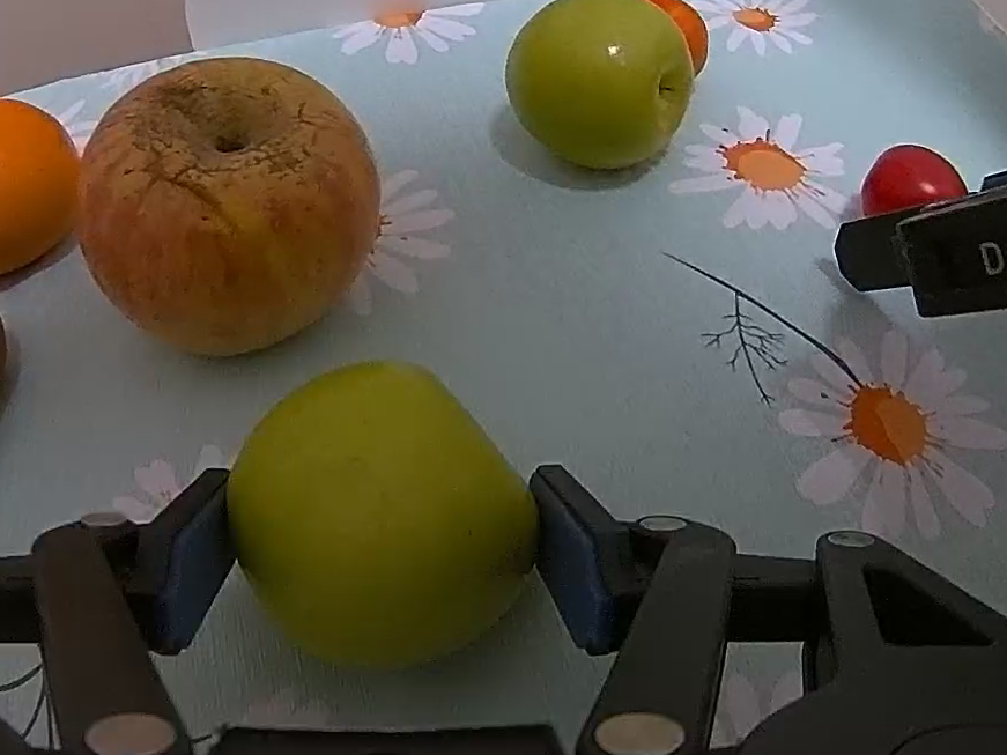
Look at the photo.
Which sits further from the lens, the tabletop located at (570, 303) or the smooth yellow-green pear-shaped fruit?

Comparing the smooth yellow-green pear-shaped fruit with the tabletop, the object at greater depth is the tabletop.

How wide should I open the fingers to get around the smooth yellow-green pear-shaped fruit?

The span of the smooth yellow-green pear-shaped fruit from edge to edge is 4.4 cm.

